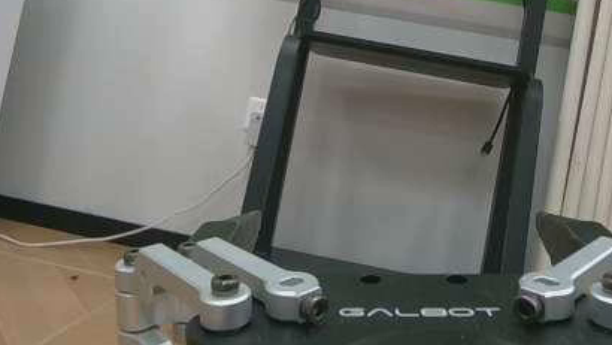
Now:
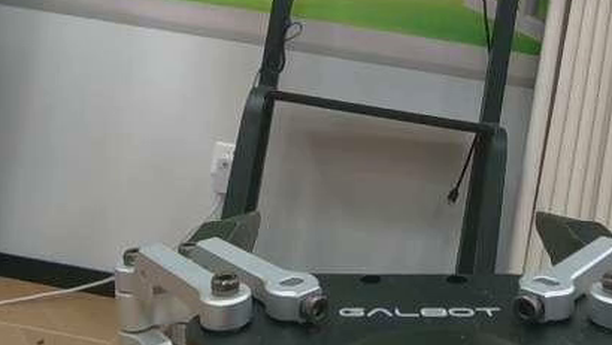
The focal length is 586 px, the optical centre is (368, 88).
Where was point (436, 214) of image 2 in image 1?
[469, 170]
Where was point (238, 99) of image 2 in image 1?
[272, 52]
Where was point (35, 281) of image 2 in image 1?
[69, 231]
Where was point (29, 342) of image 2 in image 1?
[63, 277]
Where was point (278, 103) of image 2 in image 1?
[312, 55]
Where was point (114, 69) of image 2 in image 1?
[152, 25]
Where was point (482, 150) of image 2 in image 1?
[517, 102]
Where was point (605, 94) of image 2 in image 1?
out of view
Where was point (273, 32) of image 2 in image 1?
out of view
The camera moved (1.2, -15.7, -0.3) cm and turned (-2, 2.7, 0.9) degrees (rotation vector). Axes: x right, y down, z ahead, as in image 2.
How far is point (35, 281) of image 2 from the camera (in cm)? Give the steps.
In image 1: (69, 231)
Lens distortion: small
With the camera's turn undone = (69, 231) rotated by (2, -2.7, -0.9) degrees = (38, 218)
Parallax in y = 218 - 281 = -63 px
Pixels from centre = 218 - 88 = 130 px
Depth = (focal length * move down - pixels from centre * move ahead) / parallax = (586 * (-15.7) - 130 * (-0.3)) / (-63) = (-9200.2 - (-39)) / (-63) = -9161.2 / (-63) = 145.4 cm
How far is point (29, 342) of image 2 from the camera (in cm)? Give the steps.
In image 1: (63, 277)
Lens distortion: small
With the camera's turn undone = (63, 277) rotated by (2, -2.7, -0.9) degrees = (34, 264)
Parallax in y = 264 - 342 = -78 px
Pixels from centre = 264 - 88 = 176 px
Depth = (focal length * move down - pixels from centre * move ahead) / parallax = (586 * (-15.7) - 176 * (-0.3)) / (-78) = (-9200.2 - (-52.8)) / (-78) = -9147.4 / (-78) = 117.3 cm
